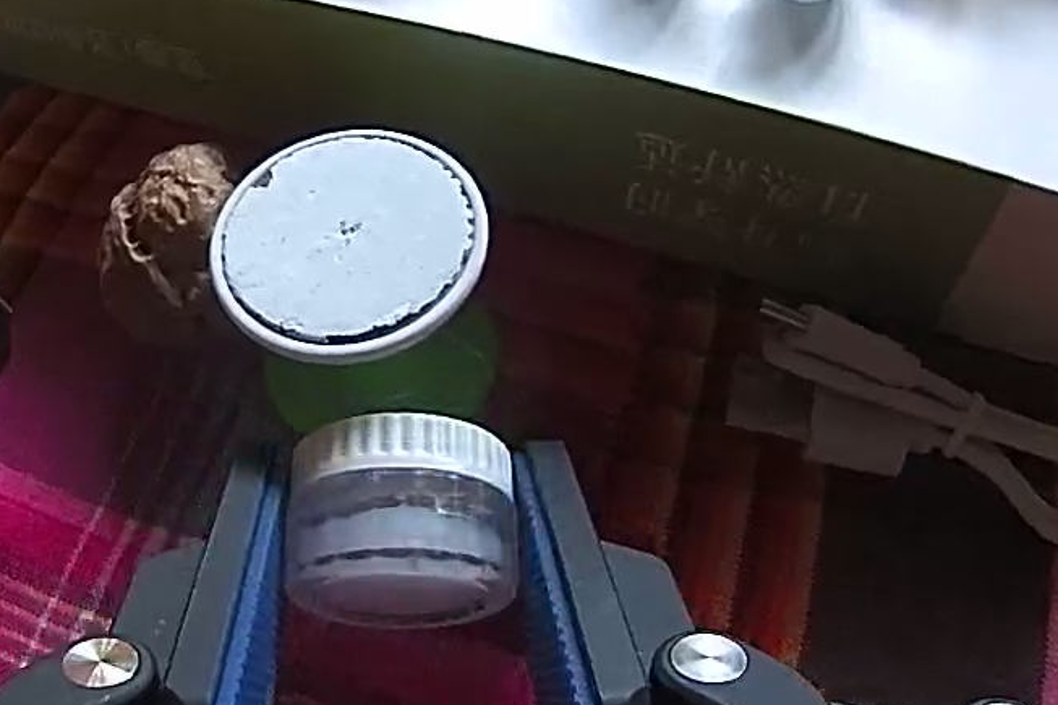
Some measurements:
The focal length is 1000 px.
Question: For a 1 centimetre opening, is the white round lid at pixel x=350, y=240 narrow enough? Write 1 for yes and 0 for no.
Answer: 0

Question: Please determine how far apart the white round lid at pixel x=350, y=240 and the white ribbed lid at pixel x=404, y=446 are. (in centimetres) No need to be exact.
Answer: 3 centimetres

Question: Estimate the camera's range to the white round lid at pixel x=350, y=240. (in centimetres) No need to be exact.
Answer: 12 centimetres

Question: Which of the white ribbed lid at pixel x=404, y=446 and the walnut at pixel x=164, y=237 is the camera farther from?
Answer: the walnut

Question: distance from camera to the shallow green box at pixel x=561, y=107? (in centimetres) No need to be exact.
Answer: 13 centimetres

